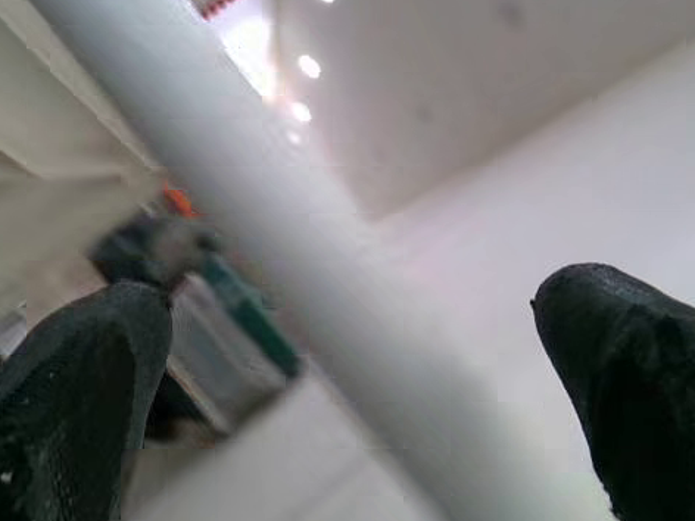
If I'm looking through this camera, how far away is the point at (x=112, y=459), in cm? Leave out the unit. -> 7.9
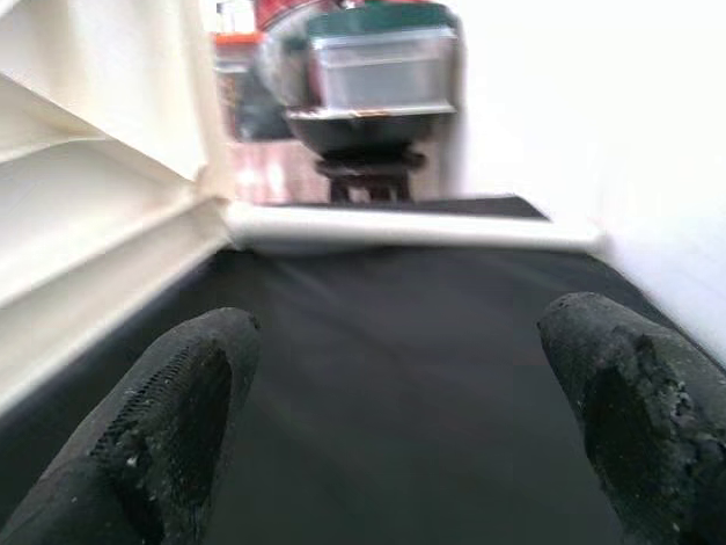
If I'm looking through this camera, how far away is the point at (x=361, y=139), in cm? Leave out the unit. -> 101.2
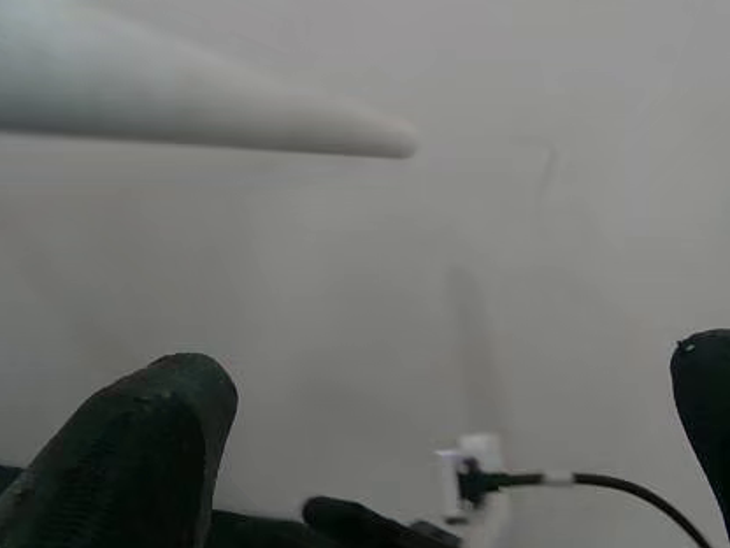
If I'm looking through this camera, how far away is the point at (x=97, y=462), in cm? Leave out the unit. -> 7.3
